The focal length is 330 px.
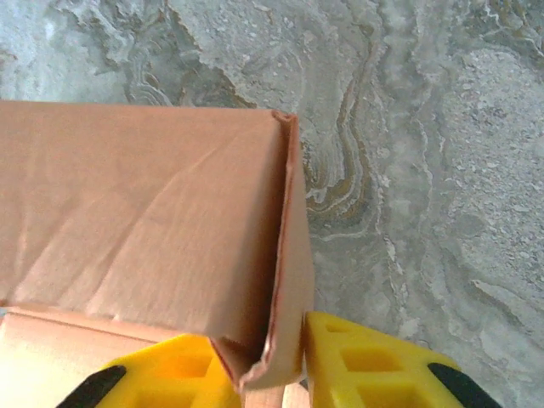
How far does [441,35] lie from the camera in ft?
0.60

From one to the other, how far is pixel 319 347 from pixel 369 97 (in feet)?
0.47

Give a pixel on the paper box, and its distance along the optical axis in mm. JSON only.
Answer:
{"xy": [145, 195], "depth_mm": 54}

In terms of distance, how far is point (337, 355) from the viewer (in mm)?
67

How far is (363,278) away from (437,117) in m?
0.09

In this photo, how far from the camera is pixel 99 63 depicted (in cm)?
21.8

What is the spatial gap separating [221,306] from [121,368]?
3.4 centimetres

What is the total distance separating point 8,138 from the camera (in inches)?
2.61

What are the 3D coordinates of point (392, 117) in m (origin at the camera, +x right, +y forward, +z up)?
(0.061, 0.169, 0.044)

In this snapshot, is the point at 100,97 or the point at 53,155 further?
the point at 100,97

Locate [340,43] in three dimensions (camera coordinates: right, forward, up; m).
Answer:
(0.039, 0.193, 0.094)

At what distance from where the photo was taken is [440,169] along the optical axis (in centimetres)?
15.5

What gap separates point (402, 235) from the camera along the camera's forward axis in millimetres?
147

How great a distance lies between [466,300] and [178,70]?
19.7 cm

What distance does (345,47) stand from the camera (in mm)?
191

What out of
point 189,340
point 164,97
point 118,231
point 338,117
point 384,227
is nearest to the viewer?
point 118,231

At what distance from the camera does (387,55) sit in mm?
184

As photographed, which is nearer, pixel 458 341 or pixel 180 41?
pixel 458 341
